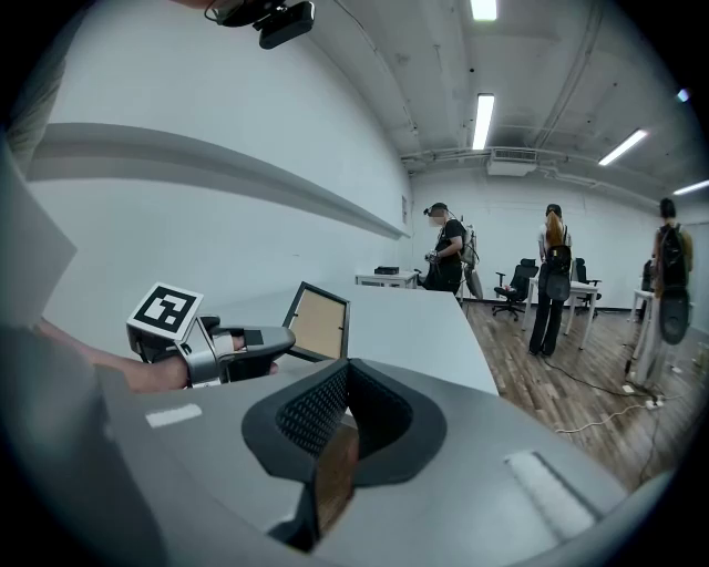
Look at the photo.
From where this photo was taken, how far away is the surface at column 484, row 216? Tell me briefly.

111.1 inches.

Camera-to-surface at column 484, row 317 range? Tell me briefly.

The surface at column 484, row 317 sits about 91.9 inches away.

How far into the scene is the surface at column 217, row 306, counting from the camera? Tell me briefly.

It's about 24.8 inches away.

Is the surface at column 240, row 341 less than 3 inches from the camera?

no

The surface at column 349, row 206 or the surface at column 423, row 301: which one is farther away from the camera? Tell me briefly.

Probably the surface at column 349, row 206.

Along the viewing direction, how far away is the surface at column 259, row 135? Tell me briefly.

Estimated at 25.2 inches.

